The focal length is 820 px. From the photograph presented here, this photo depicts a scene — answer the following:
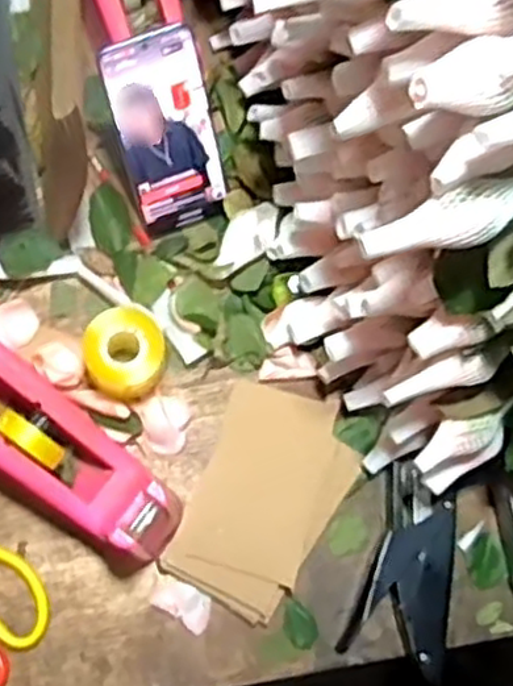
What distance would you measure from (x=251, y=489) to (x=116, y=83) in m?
0.319

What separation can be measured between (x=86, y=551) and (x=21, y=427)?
0.127m

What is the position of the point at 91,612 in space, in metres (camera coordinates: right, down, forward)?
(-0.123, 0.201, 0.600)

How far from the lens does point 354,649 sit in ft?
2.045

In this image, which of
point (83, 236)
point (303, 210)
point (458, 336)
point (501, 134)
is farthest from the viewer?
point (83, 236)

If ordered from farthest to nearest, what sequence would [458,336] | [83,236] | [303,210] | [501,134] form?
[83,236] → [303,210] → [458,336] → [501,134]

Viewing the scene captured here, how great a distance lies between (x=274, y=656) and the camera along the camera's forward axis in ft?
2.000

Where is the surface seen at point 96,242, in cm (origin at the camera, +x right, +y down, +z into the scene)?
(-13.3, -8.2, 67.1)

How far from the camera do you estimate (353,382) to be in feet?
2.170

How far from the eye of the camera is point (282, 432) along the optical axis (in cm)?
65.1

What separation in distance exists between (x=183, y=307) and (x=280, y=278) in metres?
0.084

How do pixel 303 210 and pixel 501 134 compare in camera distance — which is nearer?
pixel 501 134

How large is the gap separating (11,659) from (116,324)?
0.256m

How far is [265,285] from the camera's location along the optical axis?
26.43 inches

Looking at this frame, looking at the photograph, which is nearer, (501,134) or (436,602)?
(501,134)

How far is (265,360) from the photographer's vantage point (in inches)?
26.02

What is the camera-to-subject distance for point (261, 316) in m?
0.667

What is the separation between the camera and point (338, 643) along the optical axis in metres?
0.620

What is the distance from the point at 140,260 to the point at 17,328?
0.112 m

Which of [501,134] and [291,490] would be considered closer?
[501,134]

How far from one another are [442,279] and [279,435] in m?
0.216

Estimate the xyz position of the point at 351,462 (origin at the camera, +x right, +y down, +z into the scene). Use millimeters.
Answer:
(69, 91, 642)

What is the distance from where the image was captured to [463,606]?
640mm
